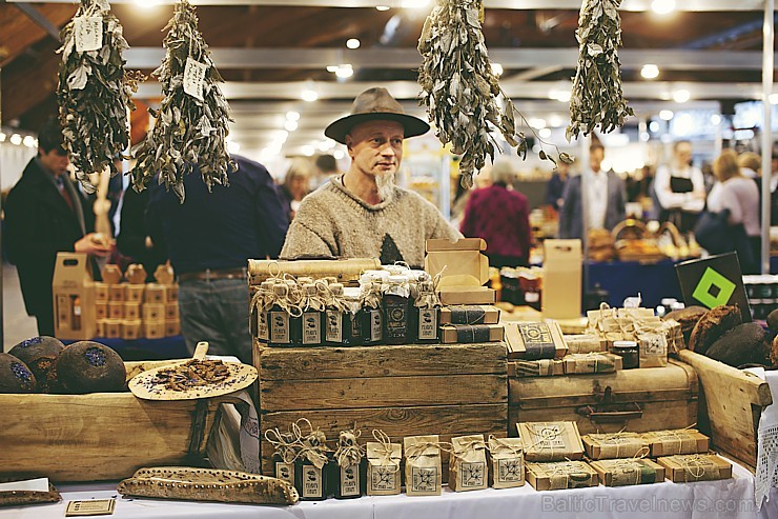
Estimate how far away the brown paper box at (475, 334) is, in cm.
239.1
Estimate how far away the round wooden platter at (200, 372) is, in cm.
232.8
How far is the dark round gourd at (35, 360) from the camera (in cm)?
243.0
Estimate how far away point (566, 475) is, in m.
2.275
